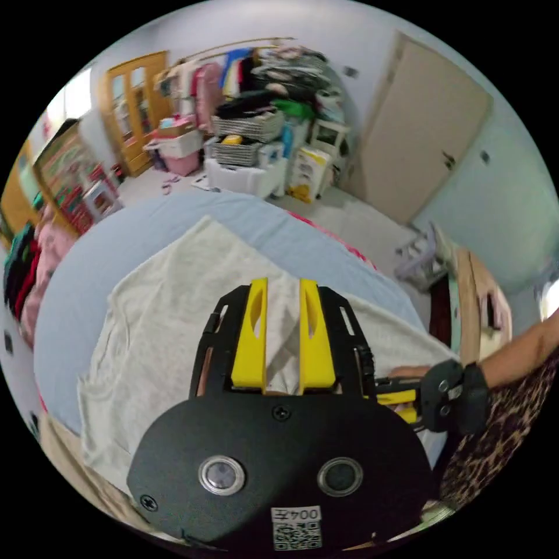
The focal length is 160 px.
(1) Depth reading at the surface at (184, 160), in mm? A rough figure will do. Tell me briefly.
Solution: That's 1383 mm.
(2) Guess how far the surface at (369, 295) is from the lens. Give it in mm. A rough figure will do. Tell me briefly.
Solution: 279 mm or so.
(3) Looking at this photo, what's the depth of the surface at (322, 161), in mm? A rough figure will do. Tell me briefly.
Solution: The depth is 1082 mm.
